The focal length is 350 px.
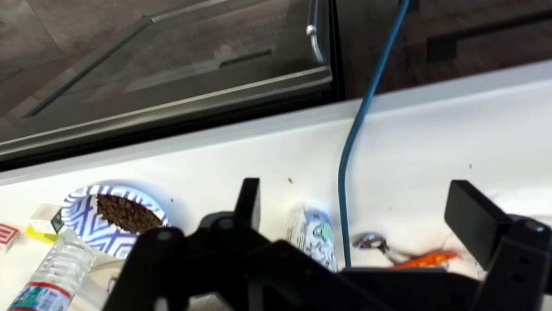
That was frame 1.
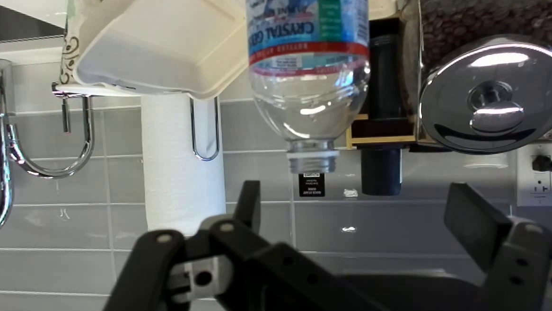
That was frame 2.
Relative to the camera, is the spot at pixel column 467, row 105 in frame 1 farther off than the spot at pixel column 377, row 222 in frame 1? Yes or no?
no
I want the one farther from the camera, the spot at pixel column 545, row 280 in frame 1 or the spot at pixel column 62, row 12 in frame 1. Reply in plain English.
The spot at pixel column 62, row 12 in frame 1, I'd say.
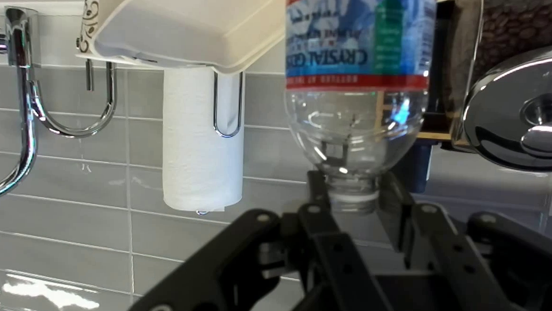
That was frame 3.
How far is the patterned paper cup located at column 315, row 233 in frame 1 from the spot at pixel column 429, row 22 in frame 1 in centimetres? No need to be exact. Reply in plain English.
Straight line: 41 cm.
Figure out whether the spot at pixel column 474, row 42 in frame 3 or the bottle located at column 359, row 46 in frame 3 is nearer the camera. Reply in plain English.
Closer: the bottle located at column 359, row 46 in frame 3
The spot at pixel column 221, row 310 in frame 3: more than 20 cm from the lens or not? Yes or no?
no
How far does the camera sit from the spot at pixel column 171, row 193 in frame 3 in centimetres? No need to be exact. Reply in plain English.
I'd estimate 54 cm.
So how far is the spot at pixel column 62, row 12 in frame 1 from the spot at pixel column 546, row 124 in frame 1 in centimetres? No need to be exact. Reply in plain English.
Looks like 172 cm.
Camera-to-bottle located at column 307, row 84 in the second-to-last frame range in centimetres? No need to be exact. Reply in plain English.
Estimated at 16 cm.
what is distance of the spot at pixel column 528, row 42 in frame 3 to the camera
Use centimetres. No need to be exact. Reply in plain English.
Roughly 27 cm.
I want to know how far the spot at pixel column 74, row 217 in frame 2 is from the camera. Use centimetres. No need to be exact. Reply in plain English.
Roughly 78 cm from the viewpoint.
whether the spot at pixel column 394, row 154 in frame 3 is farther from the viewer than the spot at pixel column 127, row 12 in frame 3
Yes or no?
no
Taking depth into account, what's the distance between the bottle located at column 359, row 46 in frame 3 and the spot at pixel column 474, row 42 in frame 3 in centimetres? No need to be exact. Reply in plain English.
It's about 22 cm.
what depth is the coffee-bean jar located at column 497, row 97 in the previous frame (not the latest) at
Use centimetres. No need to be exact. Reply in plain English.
The coffee-bean jar located at column 497, row 97 in the previous frame (not the latest) sits about 31 cm away.
